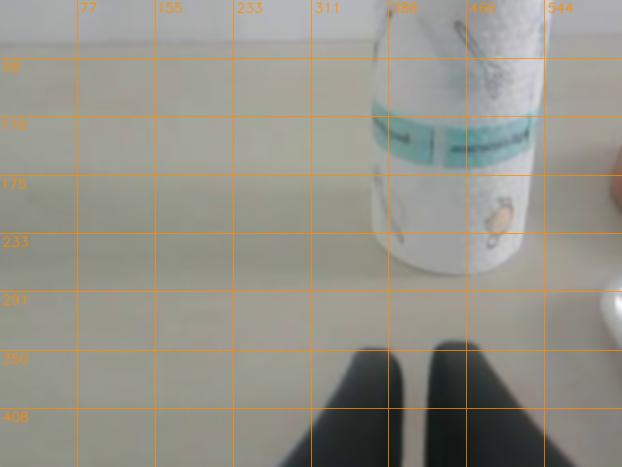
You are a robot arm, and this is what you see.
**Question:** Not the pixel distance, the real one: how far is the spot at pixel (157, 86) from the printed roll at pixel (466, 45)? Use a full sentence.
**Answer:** The spot at pixel (157, 86) and the printed roll at pixel (466, 45) are 28.7 centimetres apart.

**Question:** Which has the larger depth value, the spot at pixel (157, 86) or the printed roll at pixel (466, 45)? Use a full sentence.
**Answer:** Measured from the camera, the farther of the spot at pixel (157, 86) and the printed roll at pixel (466, 45) is the spot at pixel (157, 86).

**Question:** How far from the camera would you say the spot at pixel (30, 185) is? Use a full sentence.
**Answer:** The spot at pixel (30, 185) has a depth from the camera of 50.9 centimetres.

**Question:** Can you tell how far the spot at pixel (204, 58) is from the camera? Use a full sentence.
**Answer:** The estimated depth of the spot at pixel (204, 58) from the camera is 65.1 centimetres.

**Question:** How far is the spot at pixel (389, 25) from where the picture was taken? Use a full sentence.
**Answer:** From the viewpoint of this photo, the spot at pixel (389, 25) is 39.2 centimetres away.

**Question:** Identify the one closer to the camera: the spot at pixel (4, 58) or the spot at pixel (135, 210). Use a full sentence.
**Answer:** Looking at the spot at pixel (4, 58) and the spot at pixel (135, 210), what sits nearer the lens is the spot at pixel (135, 210).

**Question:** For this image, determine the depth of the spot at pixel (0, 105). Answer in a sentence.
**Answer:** The camera's distance to the spot at pixel (0, 105) comes out to 58.8 centimetres.

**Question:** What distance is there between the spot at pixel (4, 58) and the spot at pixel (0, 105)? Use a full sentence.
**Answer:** A string stretched from the spot at pixel (4, 58) to the spot at pixel (0, 105) would measure 7.3 centimetres.

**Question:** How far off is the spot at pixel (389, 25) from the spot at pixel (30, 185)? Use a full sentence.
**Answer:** The Euclidean distance from the spot at pixel (30, 185) to the spot at pixel (389, 25) measures 22.4 centimetres.

